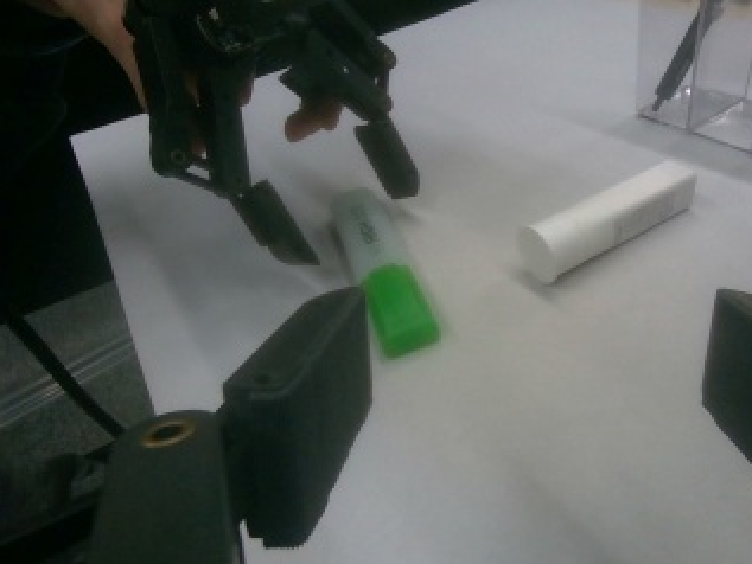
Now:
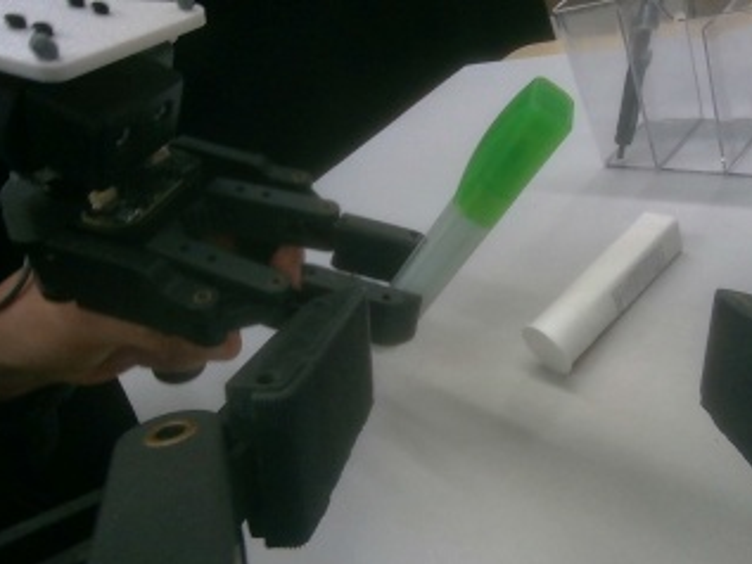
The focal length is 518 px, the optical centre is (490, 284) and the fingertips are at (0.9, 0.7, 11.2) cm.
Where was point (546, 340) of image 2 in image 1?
[542, 245]
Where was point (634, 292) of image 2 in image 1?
[635, 230]
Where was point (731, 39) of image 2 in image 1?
out of view
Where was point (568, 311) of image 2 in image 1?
[570, 225]
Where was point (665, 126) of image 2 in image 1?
[707, 96]
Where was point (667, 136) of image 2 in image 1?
[707, 104]
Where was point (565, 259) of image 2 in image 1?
[578, 180]
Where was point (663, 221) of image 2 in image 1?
[683, 172]
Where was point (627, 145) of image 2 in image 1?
[665, 99]
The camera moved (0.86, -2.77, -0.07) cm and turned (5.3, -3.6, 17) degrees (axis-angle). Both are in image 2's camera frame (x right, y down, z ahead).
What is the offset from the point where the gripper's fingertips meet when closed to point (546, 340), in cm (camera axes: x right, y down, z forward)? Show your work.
In image 1: (542, 245)
Lens distortion: small
Corrected for the turn = (542, 245) rotated by (-5.3, 3.6, -17) degrees = (568, 274)
Disparity in y = 274 − 340 = -66 px
Pixels from centre = 274 − 284 = -10 px
Depth = (focal length × move down − pixels from centre × move ahead) ÷ disparity = (518 × (-2.77) − (-10) × (-0.07)) ÷ (-66) = (-1434.86 − 0.7) ÷ (-66) = -1435.56 ÷ (-66) = 21.8 cm
Right of the camera = (x − centre x) × depth ÷ focal length = (546 − 490) × 21.8 ÷ 518 = 2.4 cm
Down from the camera = (y − centre y) × depth ÷ focal length = (340 − 284) × 21.8 ÷ 518 = 2.4 cm
Offset = (right, down, depth) − fingertips = (2.4, 2.4, 21.8) − (0.9, 0.7, 11.2) = (1.5, 1.7, 10.6) cm
Would closing now pinch that exact spot? no
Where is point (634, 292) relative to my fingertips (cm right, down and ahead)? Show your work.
In image 1: (635, 230)
Lens distortion: small
Corrected for the turn = (635, 230) rotated by (-5.3, 3.6, -17) degrees = (653, 232)
Disparity in y = 232 − 292 = -60 px
Pixels from centre = 232 − 284 = -52 px
Depth = (focal length × move down − pixels from centre × move ahead) ÷ disparity = (518 × (-2.77) − (-52) × (-0.07)) ÷ (-60) = (-1434.86 − 3.64) ÷ (-60) = -1438.5 ÷ (-60) = 24.0 cm
Right of the camera = (x − centre x) × depth ÷ focal length = (634 − 490) × 24.0 ÷ 518 = 6.7 cm
Down from the camera = (y − centre y) × depth ÷ focal length = (292 − 284) × 24.0 ÷ 518 = 0.4 cm
Offset = (right, down, depth) − fingertips = (6.7, 0.4, 24.0) − (0.9, 0.7, 11.2) = (5.8, -0.3, 12.8) cm
Would closing now pinch that exact spot? no
